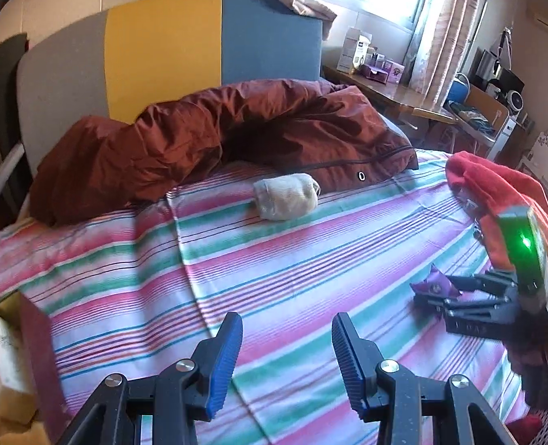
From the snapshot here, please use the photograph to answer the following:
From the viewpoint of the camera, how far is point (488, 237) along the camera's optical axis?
314mm

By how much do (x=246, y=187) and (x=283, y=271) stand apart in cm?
13.2

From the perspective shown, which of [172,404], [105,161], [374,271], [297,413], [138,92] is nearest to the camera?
[172,404]

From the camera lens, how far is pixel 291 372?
0.17 m

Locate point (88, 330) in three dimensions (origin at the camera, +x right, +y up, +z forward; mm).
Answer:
(-174, -92, 167)

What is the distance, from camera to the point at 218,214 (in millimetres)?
282

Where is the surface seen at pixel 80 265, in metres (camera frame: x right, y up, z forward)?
(-0.214, -0.039, 0.211)

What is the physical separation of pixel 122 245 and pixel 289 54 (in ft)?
2.63

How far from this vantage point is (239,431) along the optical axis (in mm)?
132

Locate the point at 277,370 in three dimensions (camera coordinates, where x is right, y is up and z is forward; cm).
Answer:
(0.2, -11.5, 17.1)

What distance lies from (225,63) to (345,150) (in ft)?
1.87

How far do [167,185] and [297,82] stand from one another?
0.24 metres

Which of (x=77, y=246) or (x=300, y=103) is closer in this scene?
(x=77, y=246)

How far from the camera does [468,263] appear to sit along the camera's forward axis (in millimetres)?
283

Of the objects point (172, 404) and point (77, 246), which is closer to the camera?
point (172, 404)

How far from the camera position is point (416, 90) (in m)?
1.11

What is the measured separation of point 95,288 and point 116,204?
4.00 inches

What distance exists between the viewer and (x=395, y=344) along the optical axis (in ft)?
0.64

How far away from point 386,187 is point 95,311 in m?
0.42

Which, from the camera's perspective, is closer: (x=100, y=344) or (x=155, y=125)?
(x=100, y=344)

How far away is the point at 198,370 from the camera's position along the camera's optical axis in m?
0.07

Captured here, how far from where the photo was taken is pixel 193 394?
58 millimetres

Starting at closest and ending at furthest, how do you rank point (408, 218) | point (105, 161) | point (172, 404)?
point (172, 404)
point (105, 161)
point (408, 218)
